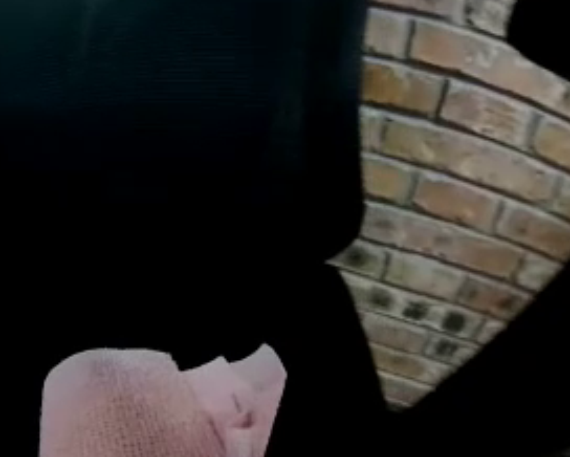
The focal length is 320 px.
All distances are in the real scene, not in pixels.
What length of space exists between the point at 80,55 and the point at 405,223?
0.421 meters

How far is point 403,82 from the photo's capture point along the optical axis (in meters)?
0.377

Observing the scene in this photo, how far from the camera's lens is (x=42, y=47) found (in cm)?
24.2

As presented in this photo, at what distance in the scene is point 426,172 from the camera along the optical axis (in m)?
0.408

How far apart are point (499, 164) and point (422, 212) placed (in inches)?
4.63

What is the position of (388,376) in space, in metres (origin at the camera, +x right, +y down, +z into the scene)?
(0.201, 0.267, 0.544)

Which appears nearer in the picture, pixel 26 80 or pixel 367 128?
pixel 26 80

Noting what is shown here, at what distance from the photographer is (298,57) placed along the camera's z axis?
0.235 metres

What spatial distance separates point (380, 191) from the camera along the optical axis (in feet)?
1.418

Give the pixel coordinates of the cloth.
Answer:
(120, 426)

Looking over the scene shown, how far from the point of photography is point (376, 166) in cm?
42.1

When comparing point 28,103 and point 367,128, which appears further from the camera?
point 367,128

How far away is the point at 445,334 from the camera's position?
48.1cm

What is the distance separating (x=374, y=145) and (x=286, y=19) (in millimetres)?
216

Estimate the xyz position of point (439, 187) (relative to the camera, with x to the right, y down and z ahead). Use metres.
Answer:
(0.200, -0.058, 0.410)

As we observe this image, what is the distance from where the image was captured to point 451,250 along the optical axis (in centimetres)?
43.4

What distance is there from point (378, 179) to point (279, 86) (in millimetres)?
227

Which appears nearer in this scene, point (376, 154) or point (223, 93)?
point (223, 93)
